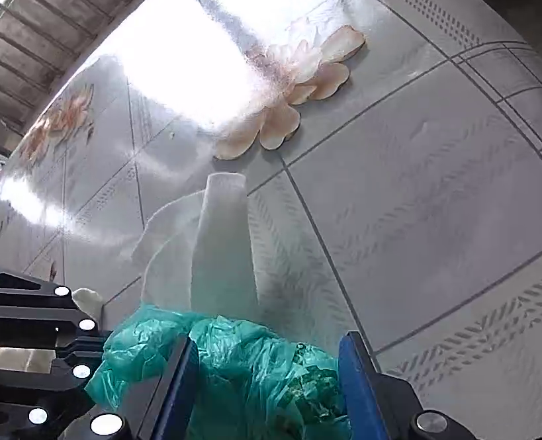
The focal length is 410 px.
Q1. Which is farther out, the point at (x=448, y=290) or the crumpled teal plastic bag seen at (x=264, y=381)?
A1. point at (x=448, y=290)

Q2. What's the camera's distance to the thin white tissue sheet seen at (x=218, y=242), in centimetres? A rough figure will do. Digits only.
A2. 17

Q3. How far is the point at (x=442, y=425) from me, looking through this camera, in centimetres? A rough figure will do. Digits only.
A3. 7

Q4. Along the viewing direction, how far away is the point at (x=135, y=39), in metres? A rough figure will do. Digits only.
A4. 0.37

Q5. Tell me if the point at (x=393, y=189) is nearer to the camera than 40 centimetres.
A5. yes

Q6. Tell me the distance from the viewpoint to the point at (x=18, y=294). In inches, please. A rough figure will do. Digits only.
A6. 6

